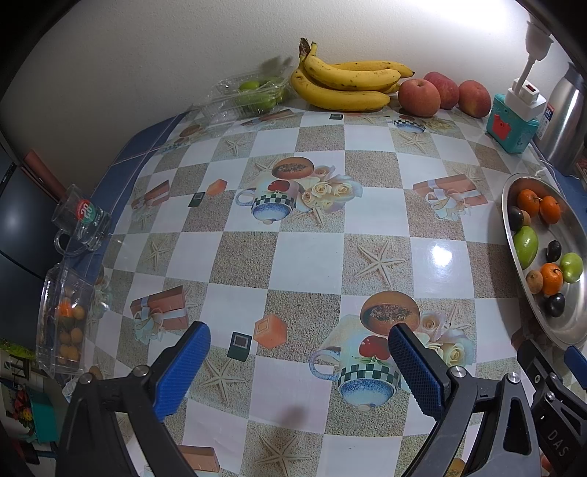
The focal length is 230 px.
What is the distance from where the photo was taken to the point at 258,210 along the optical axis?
0.821ft

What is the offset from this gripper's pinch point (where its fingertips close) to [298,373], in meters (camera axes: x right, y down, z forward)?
(0.001, 0.060, 0.040)

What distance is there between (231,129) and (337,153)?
0.668 feet

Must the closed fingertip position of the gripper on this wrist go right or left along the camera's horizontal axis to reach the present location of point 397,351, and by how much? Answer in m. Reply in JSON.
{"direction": "right", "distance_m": 0.049}

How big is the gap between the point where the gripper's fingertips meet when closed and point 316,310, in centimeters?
6.4

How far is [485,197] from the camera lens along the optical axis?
201 millimetres

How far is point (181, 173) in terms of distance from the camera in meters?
0.31

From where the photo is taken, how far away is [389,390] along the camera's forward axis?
5.88 inches

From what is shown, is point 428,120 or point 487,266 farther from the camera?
point 428,120

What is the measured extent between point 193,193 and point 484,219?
1.248 ft

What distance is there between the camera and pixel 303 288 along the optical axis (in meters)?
0.20

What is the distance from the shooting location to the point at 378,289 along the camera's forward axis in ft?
0.62

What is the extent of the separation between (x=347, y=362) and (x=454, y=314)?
0.11 metres

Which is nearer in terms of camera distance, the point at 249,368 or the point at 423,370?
the point at 423,370

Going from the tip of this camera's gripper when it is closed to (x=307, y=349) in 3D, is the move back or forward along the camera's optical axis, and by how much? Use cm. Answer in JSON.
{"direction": "forward", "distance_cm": 4.7}

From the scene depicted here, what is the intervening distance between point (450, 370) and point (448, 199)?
21.7cm

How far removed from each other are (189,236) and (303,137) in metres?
0.21

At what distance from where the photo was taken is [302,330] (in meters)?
0.19

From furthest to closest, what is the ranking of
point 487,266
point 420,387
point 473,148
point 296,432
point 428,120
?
point 428,120
point 473,148
point 487,266
point 296,432
point 420,387

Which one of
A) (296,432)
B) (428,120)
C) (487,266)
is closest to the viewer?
(296,432)

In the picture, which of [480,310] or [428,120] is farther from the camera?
[428,120]

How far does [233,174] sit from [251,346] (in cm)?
22.4

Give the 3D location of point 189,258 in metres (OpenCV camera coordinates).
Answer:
(-0.124, 0.000, 0.241)

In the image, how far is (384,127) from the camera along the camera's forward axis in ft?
0.90

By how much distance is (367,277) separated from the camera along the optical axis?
7.66 inches

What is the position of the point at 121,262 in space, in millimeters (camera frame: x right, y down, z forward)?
(-266, 7, 266)

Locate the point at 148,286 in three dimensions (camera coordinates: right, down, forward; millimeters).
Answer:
(-186, 34, 237)
